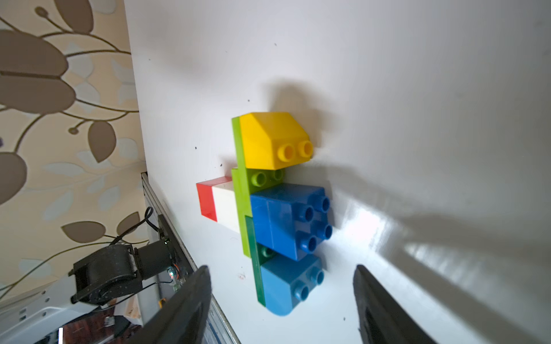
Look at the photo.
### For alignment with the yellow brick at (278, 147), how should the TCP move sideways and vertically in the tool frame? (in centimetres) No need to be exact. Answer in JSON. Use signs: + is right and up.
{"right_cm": 0, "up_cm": 5}

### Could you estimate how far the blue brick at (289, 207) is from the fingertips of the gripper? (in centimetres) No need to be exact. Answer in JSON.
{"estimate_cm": 3}

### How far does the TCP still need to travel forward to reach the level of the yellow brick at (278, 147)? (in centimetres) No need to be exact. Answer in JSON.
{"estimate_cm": 3}

